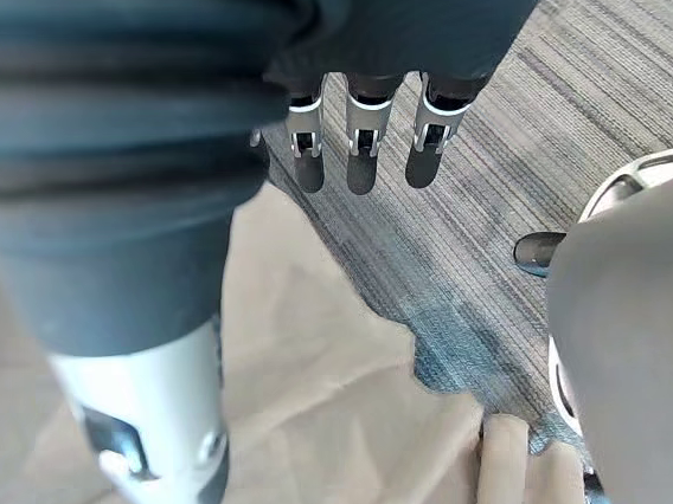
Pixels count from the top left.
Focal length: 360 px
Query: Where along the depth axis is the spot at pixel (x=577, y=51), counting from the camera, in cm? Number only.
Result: 54.1
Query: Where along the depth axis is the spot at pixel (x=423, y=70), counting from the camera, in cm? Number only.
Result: 8.2
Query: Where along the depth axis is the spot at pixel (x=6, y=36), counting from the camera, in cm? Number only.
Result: 3.8
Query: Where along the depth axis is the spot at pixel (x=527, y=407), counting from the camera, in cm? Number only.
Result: 54.1
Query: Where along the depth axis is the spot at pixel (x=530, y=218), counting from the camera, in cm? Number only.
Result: 55.3
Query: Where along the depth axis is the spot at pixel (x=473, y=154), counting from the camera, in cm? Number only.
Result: 59.0
